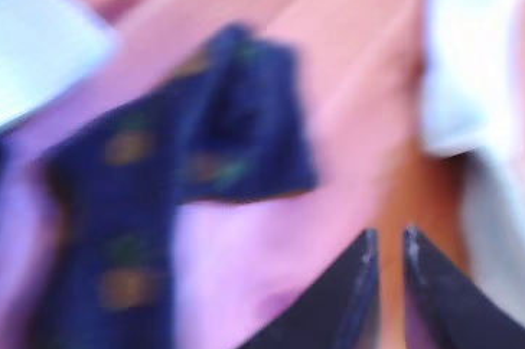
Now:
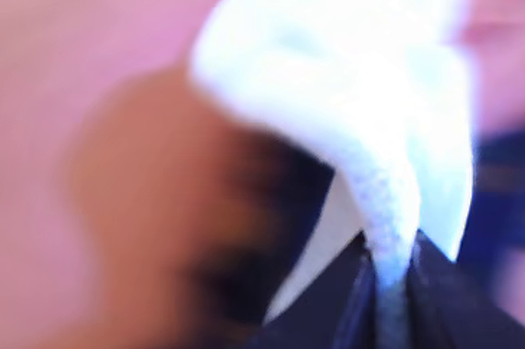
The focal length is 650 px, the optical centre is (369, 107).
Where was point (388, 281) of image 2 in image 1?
moved
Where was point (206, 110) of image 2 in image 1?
out of view
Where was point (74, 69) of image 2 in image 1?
out of view
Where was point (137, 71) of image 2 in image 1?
out of view
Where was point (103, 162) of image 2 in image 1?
out of view
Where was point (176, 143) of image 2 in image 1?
out of view
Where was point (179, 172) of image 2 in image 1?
out of view
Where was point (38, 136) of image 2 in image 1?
out of view
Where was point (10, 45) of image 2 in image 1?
out of view
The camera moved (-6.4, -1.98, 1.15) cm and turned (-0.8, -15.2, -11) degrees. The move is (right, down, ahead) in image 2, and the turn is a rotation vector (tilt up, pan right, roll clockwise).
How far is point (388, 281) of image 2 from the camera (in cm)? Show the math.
In image 1: it moved, so can't triangulate
Depth ≈ 10.8 cm
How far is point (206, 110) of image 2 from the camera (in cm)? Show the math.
In image 1: out of view, so can't triangulate
Depth ≈ 24.2 cm
